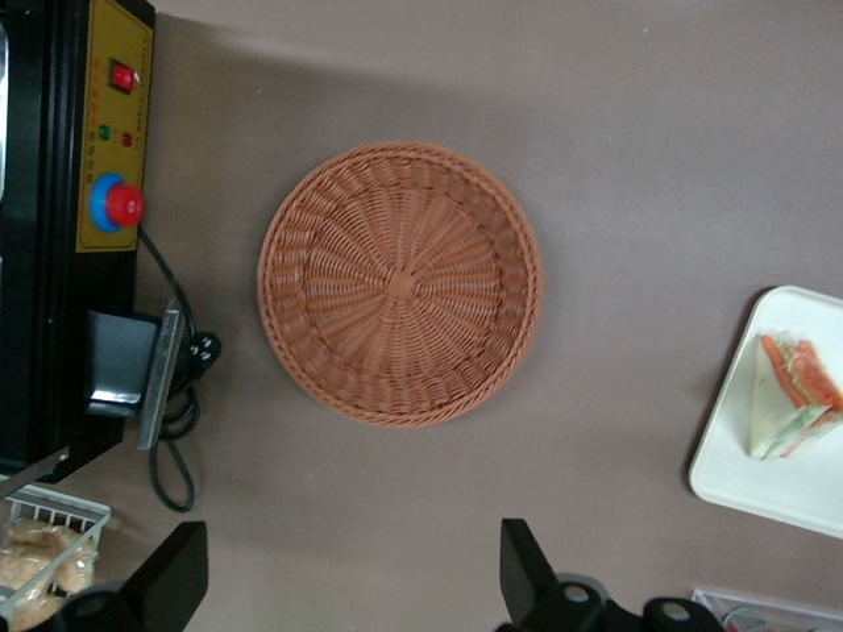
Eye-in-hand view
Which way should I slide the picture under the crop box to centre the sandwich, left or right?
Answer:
Left
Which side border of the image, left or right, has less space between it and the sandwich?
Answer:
Right
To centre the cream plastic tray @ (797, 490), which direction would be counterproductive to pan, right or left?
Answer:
Left
